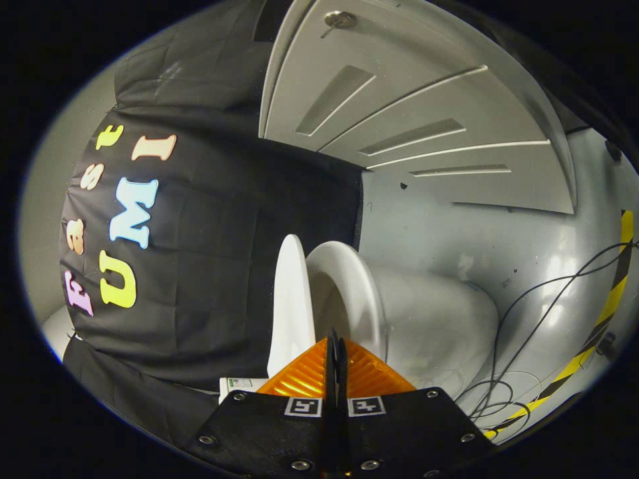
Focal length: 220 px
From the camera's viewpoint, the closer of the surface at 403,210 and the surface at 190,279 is the surface at 403,210.
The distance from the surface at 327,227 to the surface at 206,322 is 831 millimetres.
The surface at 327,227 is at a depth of 1133 millimetres.
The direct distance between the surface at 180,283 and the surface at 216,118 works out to 930 millimetres.
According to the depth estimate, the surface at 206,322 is 896 millimetres from the camera.
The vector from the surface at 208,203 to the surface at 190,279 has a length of 418 millimetres.
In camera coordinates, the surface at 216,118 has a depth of 844 millimetres.
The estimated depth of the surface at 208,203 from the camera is 925 millimetres.
